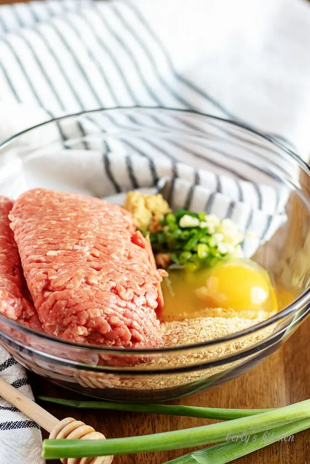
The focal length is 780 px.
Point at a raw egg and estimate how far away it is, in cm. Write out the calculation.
Location: (219, 292)
Opposite edges: (164, 295), (273, 288)
Apparent span = √((273 − 164)² + (295 − 288)²) = 109 px
Physical span ≈ 6.2 cm
Depth = focal length × physical span ÷ apparent span = 780 × 6.2 ÷ 109 = 44.4 cm
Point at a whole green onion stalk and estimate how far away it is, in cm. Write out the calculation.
Location: (160, 409)
Opposite edges: (38, 398), (273, 409)
Apparent span = √((273 − 38)² + (409 − 398)²) = 235 px
Physical span ≈ 11.4 cm
Depth = focal length × physical span ÷ apparent span = 780 × 11.4 ÷ 235 = 37.8 cm
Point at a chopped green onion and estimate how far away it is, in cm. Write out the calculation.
Location: (194, 235)
Opposite edges: (150, 234), (240, 240)
Apparent span = √((240 − 150)² + (240 − 234)²) = 90 px
Physical span ≈ 5.4 cm
Depth = focal length × physical span ÷ apparent span = 780 × 5.4 ÷ 90 = 46.8 cm
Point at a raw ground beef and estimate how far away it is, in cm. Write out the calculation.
Location: (87, 269)
Opposite edges: (27, 191), (148, 346)
Apparent span = √((148 − 27)² + (346 − 191)²) = 197 px
Physical span ≈ 9.6 cm
Depth = focal length × physical span ÷ apparent span = 780 × 9.6 ÷ 197 = 38.0 cm
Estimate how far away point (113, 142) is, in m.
0.51
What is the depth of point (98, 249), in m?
0.39
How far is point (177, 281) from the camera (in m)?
0.45
